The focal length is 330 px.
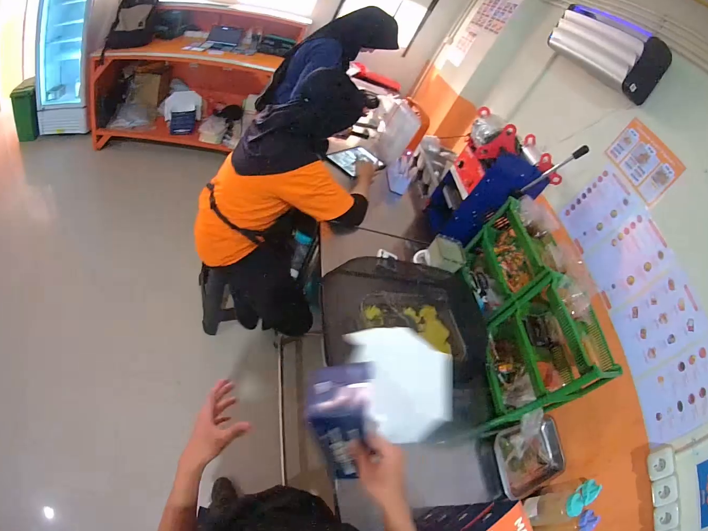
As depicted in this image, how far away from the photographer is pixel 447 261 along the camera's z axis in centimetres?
99.2

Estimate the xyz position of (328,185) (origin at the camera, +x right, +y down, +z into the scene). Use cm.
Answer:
(-7.5, -23.8, 94.0)

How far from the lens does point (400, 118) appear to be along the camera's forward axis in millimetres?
1367

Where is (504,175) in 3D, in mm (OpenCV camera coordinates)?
(504, -312, 989)

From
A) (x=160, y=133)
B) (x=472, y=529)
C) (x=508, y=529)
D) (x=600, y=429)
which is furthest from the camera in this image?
(x=160, y=133)

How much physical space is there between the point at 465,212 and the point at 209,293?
1.09 meters

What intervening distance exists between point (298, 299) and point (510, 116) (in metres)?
1.36

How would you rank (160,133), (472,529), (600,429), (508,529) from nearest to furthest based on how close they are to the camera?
(508,529) → (472,529) → (600,429) → (160,133)

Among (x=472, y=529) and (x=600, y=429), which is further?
(x=600, y=429)

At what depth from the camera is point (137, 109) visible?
1894 millimetres

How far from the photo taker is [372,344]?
0.51 meters

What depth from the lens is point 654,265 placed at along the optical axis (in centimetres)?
63.7

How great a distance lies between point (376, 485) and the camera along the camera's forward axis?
374mm

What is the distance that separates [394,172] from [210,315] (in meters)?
1.04

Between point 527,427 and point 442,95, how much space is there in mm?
1824

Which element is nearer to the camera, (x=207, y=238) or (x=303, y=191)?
(x=303, y=191)

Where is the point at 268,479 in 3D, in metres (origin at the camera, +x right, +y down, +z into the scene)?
(-0.355, 0.865, 1.084)

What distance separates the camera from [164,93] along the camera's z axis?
2.04m

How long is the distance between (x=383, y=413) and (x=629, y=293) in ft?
2.67

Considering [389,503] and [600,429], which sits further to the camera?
[600,429]

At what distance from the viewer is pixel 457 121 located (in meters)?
1.62

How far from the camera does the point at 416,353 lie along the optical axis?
504 mm

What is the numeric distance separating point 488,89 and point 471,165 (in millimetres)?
817
